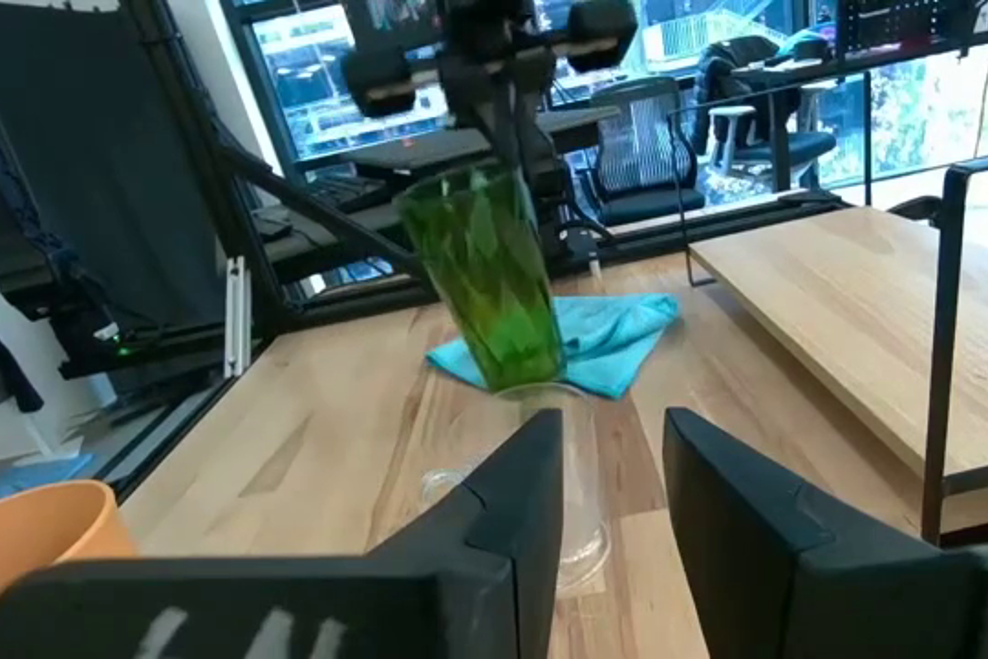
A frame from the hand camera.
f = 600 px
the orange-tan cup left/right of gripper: Left
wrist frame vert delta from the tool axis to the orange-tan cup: 10.6 centimetres down
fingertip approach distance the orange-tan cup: 10.6 centimetres
